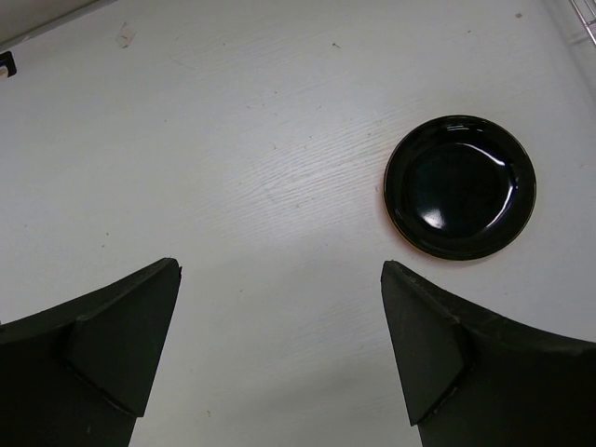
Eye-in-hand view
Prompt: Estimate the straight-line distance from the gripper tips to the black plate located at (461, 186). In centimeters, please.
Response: 30.4

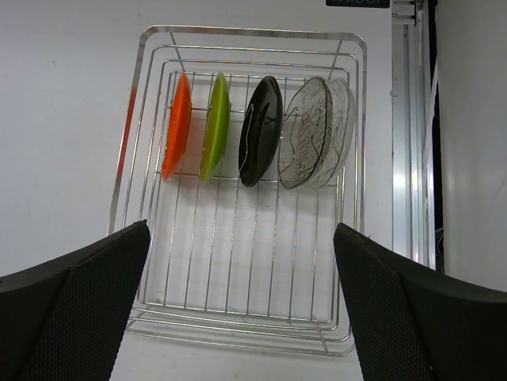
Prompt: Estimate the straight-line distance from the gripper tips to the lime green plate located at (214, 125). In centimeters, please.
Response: 24.4

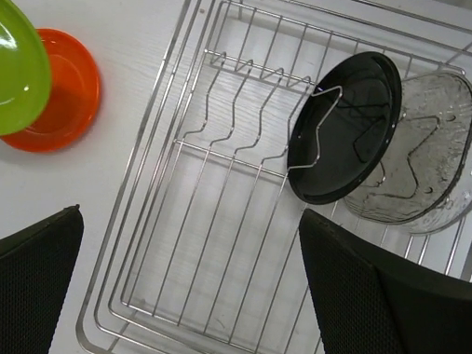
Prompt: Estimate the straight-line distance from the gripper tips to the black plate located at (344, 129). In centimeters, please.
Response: 23.3

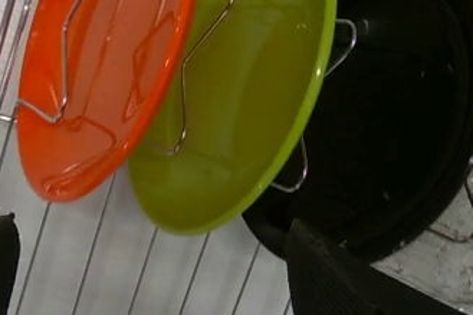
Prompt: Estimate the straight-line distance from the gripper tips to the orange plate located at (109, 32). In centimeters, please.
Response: 10.4

